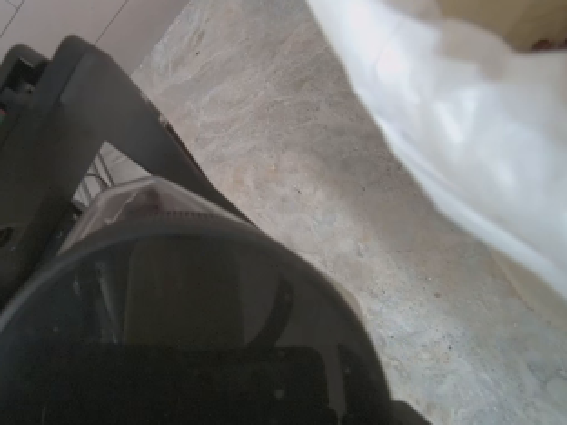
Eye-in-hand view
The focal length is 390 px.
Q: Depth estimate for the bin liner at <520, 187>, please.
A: 2.1 inches.
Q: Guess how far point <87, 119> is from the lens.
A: 4.5 inches.
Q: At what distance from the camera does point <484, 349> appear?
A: 12.8 inches.
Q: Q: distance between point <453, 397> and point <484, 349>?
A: 1.5 inches.
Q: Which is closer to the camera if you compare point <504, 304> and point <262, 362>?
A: Point <262, 362>.
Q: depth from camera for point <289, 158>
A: 17.2 inches.
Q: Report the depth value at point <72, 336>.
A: 2.7 inches.
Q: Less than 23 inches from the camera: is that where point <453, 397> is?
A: Yes.
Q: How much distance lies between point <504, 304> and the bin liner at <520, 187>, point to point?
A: 12.1 inches.
